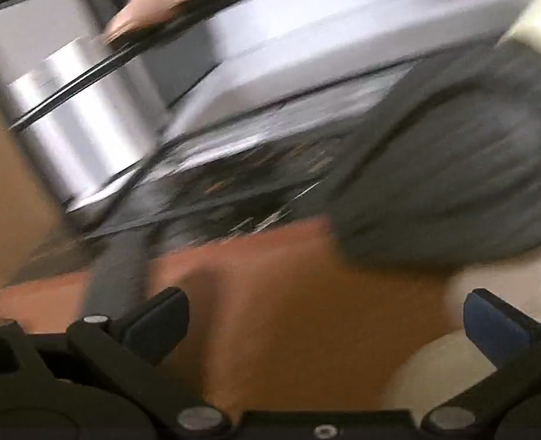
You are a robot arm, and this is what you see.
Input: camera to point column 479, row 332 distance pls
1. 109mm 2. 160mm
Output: 1
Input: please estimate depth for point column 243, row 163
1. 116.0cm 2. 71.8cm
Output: 2
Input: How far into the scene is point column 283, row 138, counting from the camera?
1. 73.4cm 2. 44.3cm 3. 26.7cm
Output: 1
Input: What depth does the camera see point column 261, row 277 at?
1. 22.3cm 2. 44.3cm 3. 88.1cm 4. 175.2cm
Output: 2
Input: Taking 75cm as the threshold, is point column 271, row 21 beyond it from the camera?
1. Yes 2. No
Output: 1
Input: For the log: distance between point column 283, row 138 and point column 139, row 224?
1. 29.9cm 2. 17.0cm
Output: 1
